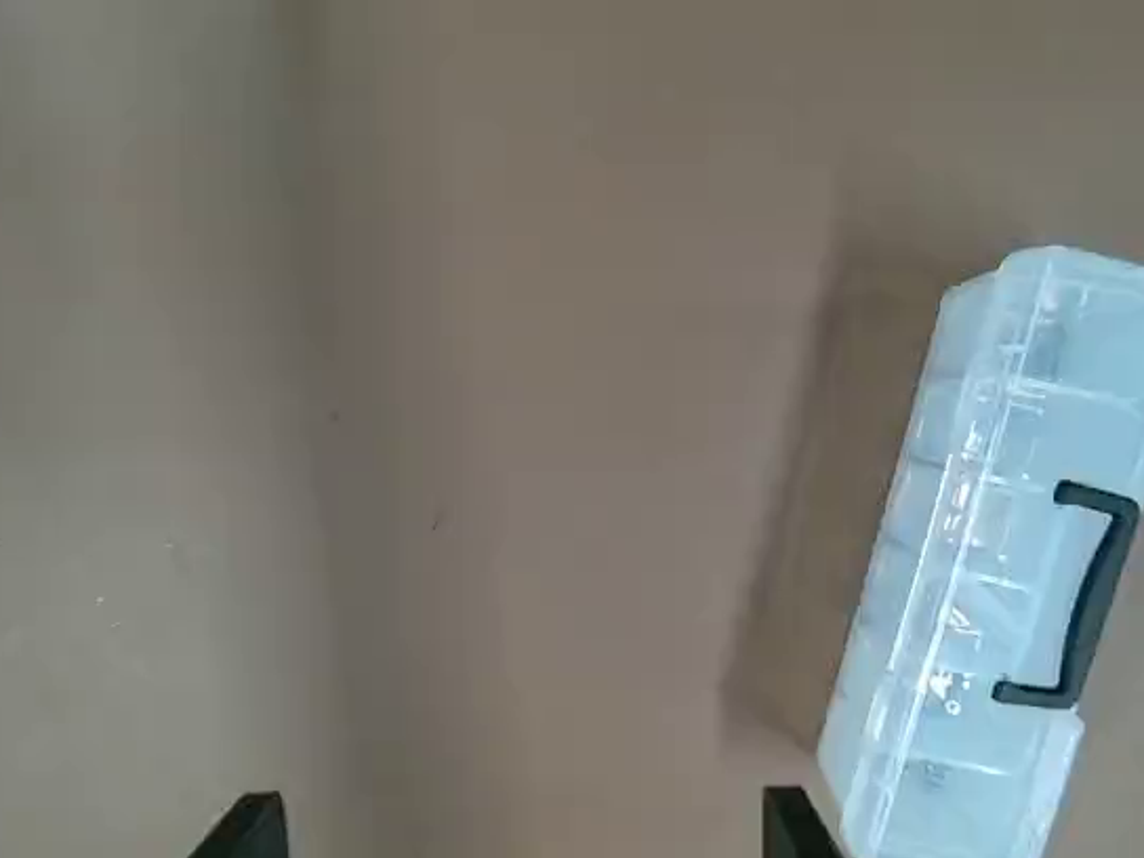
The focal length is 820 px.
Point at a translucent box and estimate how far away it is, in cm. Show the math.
Position in the image: (1014, 570)
Edges: (878, 532), (1112, 602)
Size in the image = sqrt((1112 - 878)**2 + (602 - 532)**2) = 244 px
Physical size ~ 14.2 cm
Distance from the camera = focal length * physical size / size in the image = 820 * 14.2 / 244 = 47.7 cm
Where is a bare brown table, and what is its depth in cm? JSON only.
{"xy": [430, 421], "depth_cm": 56.1}
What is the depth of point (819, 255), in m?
0.53
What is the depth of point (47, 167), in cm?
54.6
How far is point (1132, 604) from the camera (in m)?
0.56
